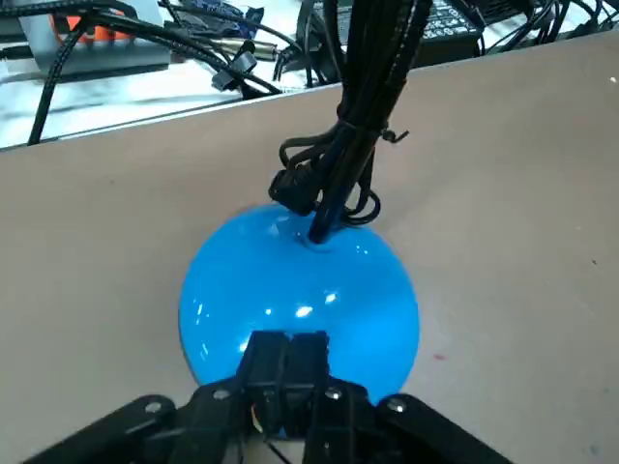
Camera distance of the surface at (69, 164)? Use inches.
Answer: I'd say 9.4 in.
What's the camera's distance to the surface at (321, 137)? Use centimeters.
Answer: Depth: 17.2 cm.
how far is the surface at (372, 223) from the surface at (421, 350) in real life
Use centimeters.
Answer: Around 9.1 cm.
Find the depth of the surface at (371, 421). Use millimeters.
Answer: It's 96 mm away.
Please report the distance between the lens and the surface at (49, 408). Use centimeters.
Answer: Roughly 17.3 cm from the viewpoint.
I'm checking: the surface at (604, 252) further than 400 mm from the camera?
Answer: no
